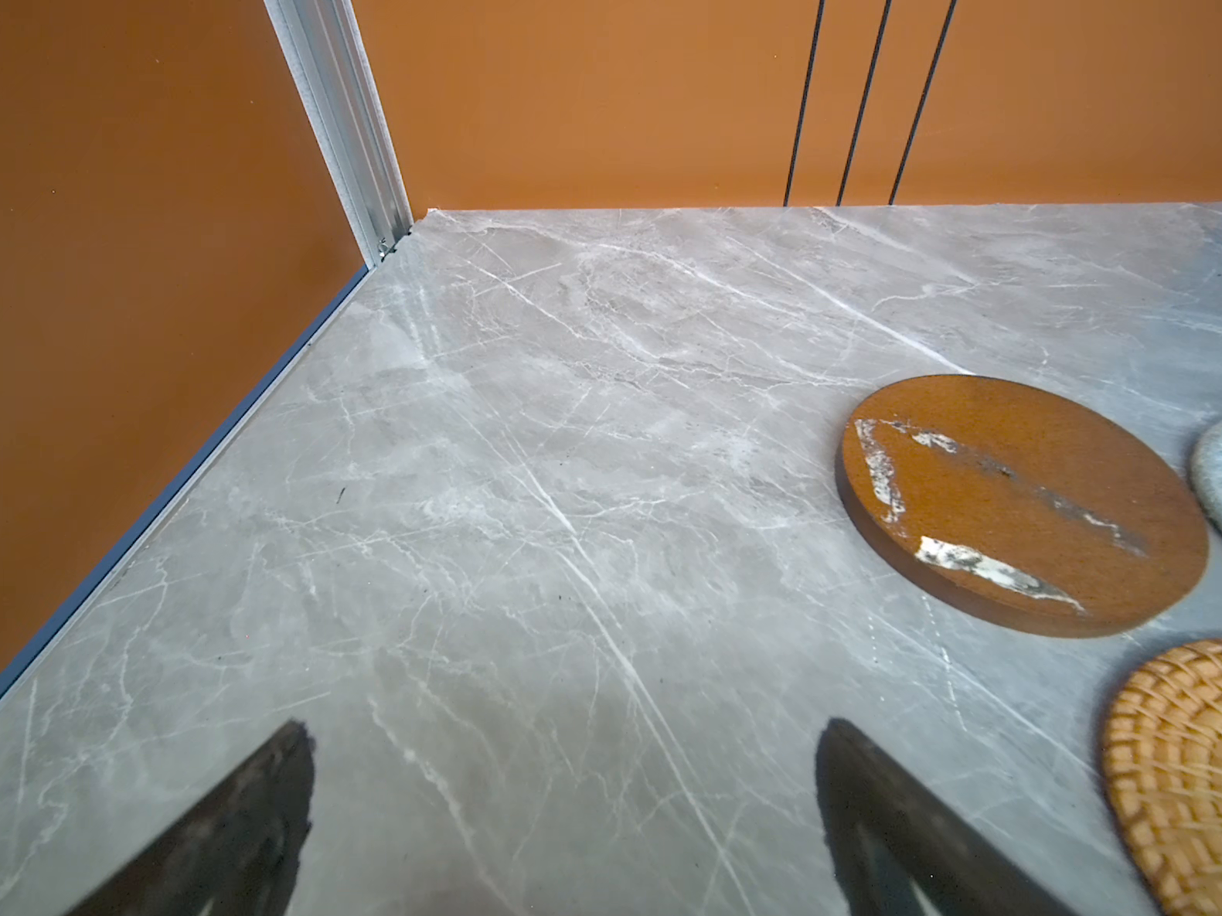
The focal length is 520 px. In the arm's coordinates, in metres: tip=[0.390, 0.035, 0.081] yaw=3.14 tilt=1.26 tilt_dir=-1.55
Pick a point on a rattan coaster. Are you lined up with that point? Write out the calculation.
Rattan coaster: pixel (1174, 736)
Where the gripper would land if lowered straight down: (583, 845)
Offset right in the image ≈ 0.159 m
Offset up in the image ≈ 0.016 m
Image right, in the arm's axes = (cos(yaw), sin(yaw)) = (cos(3.14), sin(3.14)) = (-1.000, 0.002)
Image up, in the arm's axes = (-sin(yaw), cos(yaw)) = (-0.002, -1.000)
Move = offset right × image right + offset up × image up = 0.159 × (-1.000, 0.002) + 0.016 × (-0.002, -1.000) = (-0.159, -0.016) m
New position = tip + move = (0.390, 0.035) + (-0.159, -0.016) = (0.231, 0.019) m
Length of the move = √((-0.159)² + (-0.016)²) = 0.160 m
Lined up (within 0.02 m)? 0.160 ≥ 0.02, so no
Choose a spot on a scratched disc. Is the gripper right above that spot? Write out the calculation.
Scratched disc: pixel (1004, 494)
Where the gripper would land if lowered straight down: (583, 845)
Offset right in the image ≈ 0.157 m
Offset up in the image ≈ 0.090 m
Image right, in the arm's axes = (cos(yaw), sin(yaw)) = (cos(3.14), sin(3.14)) = (-1.000, 0.002)
Image up, in the arm's axes = (-sin(yaw), cos(yaw)) = (-0.002, -1.000)
Move = offset right × image right + offset up × image up = 0.157 × (-1.000, 0.002) + 0.090 × (-0.002, -1.000) = (-0.157, -0.090) m
New position = tip + move = (0.390, 0.035) + (-0.157, -0.090) = (0.233, -0.055) m
Length of the move = √((-0.157)² + (-0.090)²) = 0.181 m
Lined up (within 0.02 m)? 0.181 ≥ 0.02, so no
